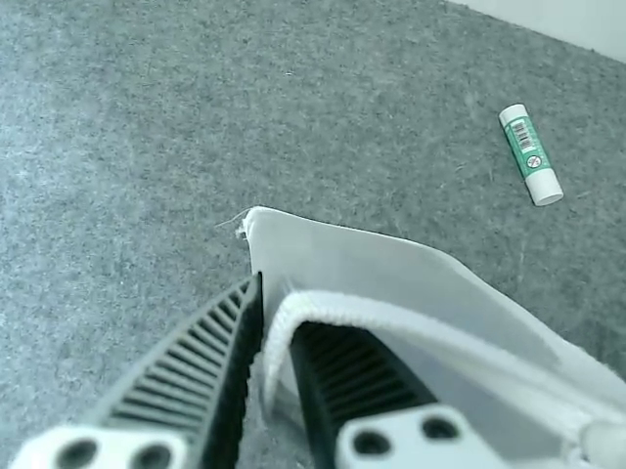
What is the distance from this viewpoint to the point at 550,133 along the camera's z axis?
0.417 meters

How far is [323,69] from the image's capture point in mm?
402

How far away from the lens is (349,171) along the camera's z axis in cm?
36.3

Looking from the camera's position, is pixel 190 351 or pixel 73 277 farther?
pixel 73 277

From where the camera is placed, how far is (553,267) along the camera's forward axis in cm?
35.4

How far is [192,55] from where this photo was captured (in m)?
0.387

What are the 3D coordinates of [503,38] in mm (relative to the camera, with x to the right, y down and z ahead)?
(197, -205, 459)

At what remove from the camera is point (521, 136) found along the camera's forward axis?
393mm

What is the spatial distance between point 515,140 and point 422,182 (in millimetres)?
101

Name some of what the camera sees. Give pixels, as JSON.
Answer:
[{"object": "white pouch", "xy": [390, 283]}]

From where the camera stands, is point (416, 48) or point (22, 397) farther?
point (416, 48)

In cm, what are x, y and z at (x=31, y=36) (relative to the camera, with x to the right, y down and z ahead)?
(-23.8, -17.0, 37.4)

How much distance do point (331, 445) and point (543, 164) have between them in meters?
0.367

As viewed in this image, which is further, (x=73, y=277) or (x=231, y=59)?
(x=231, y=59)

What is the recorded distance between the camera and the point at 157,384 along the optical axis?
9.1cm

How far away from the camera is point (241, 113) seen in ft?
1.210

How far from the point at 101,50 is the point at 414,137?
0.278 m

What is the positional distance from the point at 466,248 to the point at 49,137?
0.332m
